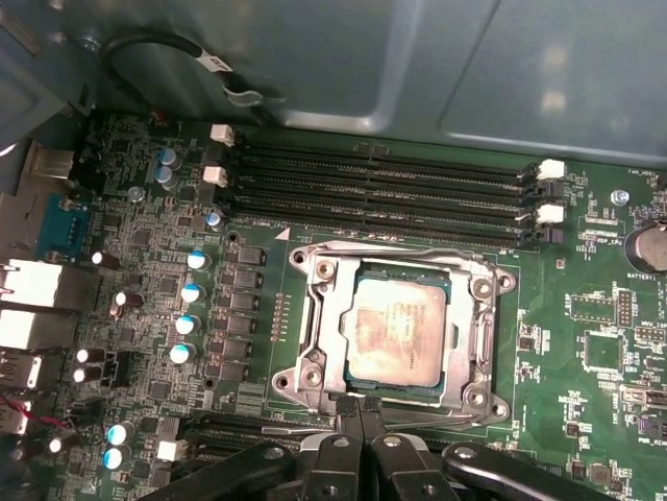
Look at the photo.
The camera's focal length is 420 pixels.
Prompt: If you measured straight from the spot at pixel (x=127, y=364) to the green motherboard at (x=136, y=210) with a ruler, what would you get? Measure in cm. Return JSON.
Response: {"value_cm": 7.1}

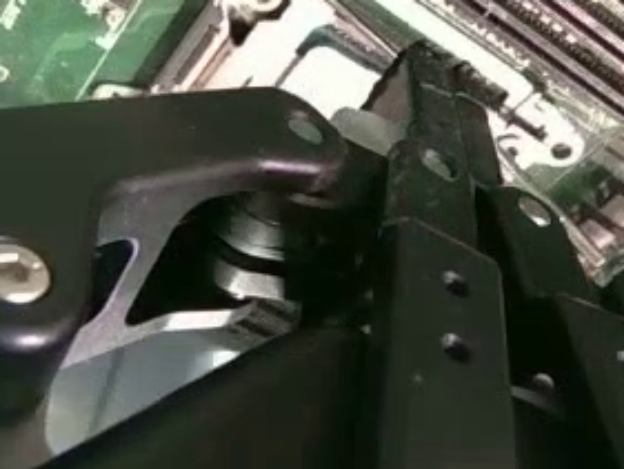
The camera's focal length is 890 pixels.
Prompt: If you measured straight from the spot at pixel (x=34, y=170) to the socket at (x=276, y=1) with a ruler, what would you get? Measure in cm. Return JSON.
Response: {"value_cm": 10.9}

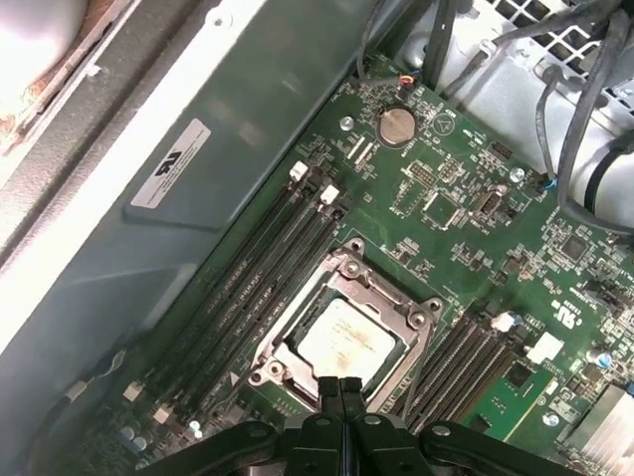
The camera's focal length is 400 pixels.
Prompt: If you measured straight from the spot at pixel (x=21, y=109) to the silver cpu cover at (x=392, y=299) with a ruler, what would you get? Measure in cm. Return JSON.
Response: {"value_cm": 25.5}

